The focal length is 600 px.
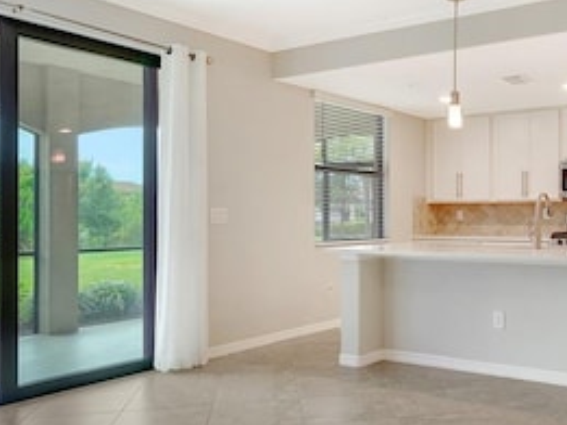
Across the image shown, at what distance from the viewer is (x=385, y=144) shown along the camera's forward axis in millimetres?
6818

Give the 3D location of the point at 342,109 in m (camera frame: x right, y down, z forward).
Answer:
(0.65, -1.08, 6.37)

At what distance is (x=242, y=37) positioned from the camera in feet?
17.1

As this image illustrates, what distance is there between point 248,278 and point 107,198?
131 cm

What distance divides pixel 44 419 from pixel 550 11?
3949 mm

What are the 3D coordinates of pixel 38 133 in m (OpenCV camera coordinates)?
(-1.48, -0.50, 4.28)

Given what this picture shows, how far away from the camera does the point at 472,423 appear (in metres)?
3.11

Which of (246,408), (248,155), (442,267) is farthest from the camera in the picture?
(248,155)

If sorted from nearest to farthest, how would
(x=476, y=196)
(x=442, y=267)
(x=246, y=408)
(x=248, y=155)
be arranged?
(x=246, y=408) → (x=442, y=267) → (x=248, y=155) → (x=476, y=196)

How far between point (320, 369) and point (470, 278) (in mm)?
1273

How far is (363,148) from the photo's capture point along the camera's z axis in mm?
6684

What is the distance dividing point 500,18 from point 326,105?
242cm

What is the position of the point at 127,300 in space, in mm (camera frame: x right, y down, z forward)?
(-1072, 642, 4766)

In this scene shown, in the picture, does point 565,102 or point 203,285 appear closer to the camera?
point 203,285

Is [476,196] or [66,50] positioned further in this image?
[476,196]

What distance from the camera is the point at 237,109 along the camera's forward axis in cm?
520

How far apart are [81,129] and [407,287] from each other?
254 centimetres

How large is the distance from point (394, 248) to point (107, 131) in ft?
7.19

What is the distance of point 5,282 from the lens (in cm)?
407

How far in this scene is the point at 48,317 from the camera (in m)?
4.37

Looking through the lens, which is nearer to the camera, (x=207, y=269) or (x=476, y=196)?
(x=207, y=269)

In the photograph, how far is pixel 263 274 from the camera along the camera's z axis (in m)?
5.40

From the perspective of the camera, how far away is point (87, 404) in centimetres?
400
